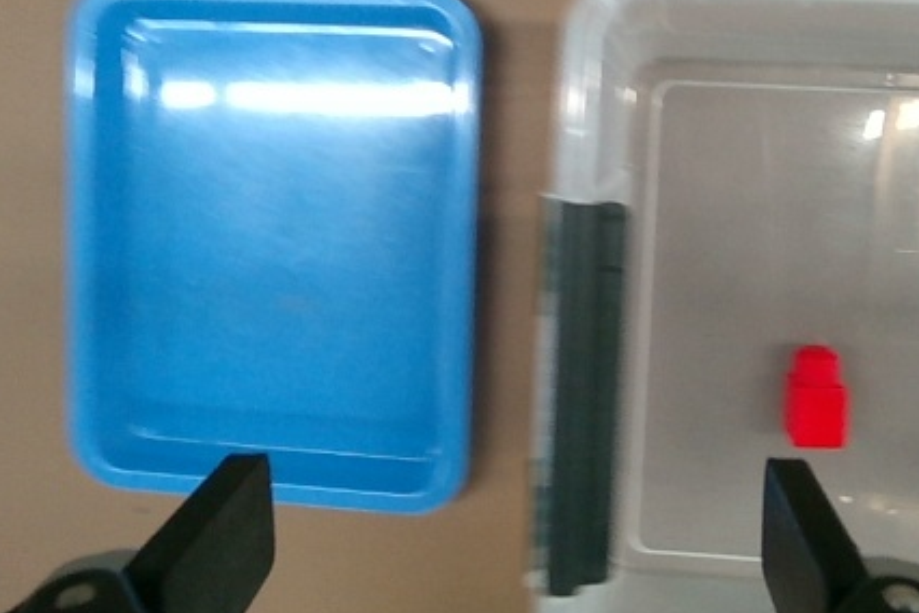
Prompt: What advance is still needed to bring the fingertips level with the red block? Measure in centimeters. Just the number.
Response: 32.5

Prompt: lateral delta fingertips to the red block
Measure in centimeters. Just the number. Use signs: + is right.
Response: +15.6

